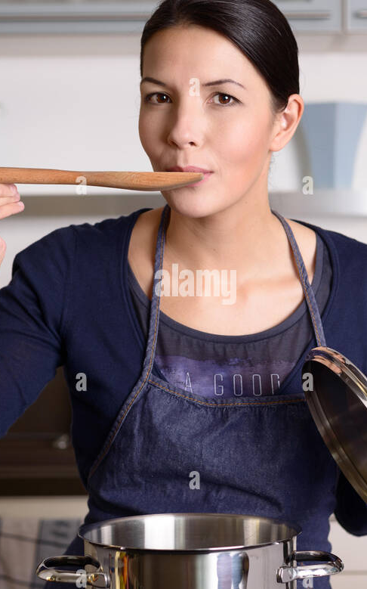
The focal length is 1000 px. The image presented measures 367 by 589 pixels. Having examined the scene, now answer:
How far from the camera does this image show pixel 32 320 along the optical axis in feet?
4.43

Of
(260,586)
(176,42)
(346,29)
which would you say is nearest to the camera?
(260,586)

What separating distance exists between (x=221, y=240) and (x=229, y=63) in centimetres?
25

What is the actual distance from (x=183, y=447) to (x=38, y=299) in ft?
0.92

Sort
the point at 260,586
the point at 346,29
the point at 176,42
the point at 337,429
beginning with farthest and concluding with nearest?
1. the point at 346,29
2. the point at 176,42
3. the point at 337,429
4. the point at 260,586

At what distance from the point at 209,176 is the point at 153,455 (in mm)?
366

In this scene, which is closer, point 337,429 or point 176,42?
point 337,429

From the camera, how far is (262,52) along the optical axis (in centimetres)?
131

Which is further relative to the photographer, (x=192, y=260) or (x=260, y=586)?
(x=192, y=260)

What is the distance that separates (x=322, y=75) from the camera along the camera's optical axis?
111 inches

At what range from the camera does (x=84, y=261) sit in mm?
1398

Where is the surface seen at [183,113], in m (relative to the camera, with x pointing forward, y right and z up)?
(1.24, 0.00, 0.22)

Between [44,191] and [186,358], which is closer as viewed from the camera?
[186,358]

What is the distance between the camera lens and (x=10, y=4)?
2.48 m

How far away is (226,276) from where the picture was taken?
1.43 metres

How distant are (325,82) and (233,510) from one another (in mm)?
1818

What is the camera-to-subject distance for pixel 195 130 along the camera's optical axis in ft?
4.07

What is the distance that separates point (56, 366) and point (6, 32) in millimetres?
1357

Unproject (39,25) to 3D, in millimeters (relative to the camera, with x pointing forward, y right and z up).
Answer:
(2505, -357, 667)

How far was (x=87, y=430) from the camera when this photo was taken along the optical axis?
1.39 meters

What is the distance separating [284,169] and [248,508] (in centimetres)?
166

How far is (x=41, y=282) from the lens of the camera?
1.36 m

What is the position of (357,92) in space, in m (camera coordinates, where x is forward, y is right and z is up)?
(2.83, 0.49, 0.57)
